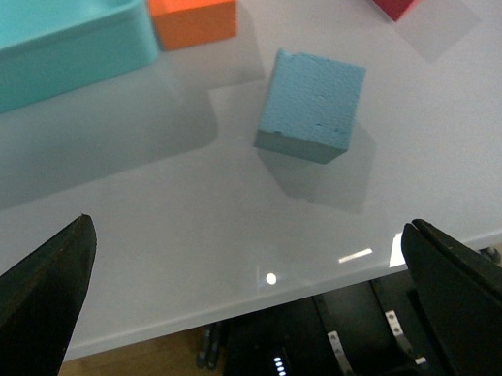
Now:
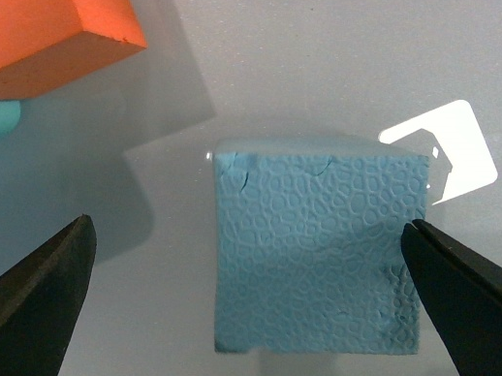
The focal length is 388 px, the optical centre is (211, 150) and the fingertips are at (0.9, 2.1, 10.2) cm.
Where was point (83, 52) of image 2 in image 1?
[220, 18]
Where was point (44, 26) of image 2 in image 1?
out of view
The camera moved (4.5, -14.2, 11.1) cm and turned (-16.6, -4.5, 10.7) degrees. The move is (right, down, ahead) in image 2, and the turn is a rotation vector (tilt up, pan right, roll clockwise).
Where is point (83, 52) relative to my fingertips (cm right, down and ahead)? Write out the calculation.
Same point in image 1: (220, 18)
Lens distortion: small
Without the rotation = (220, 18) rotated by (16.6, 4.5, -10.7) degrees = (214, -128)
Shift in y = -128 - 52 = -180 px
Pixels from centre = -128 - 150 = -278 px
Depth = (focal length × move down - pixels from centre × move ahead) / shift = (388 × (-14.2) - (-278) × 11.1) / (-180) = (-5509.6 - (-3085.8)) / (-180) = -2423.8 / (-180) = 13.5 cm
Right of the camera = (x - centre x) × depth / focal length = (83 - 211) × 13.5 / 388 = -4.5 cm
Down from the camera = (y - centre y) × depth / focal length = (52 - 150) × 13.5 / 388 = -3.4 cm
From the fingertips = (right, down, depth) - fingertips = (-4.5, -3.4, 13.5) - (0.9, 2.1, 10.2) = (-5.4, -5.5, 3.3) cm
Would closing now pinch that exact spot? no
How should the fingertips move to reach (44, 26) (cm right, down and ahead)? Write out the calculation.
Same point in image 1: out of view, so can't triangulate
Depth ≈ 11.2 cm
Right of the camera = (x - centre x) × depth / focal length = (44 - 211) × 11.2 / 388 = -4.8 cm
Down from the camera = (y - centre y) × depth / focal length = (26 - 150) × 11.2 / 388 = -3.6 cm
From the fingertips = (right, down, depth) - fingertips = (-4.8, -3.6, 11.2) - (0.9, 2.1, 10.2) = (-5.7, -5.7, 1.0) cm
Would closing now pinch that exact spot? no
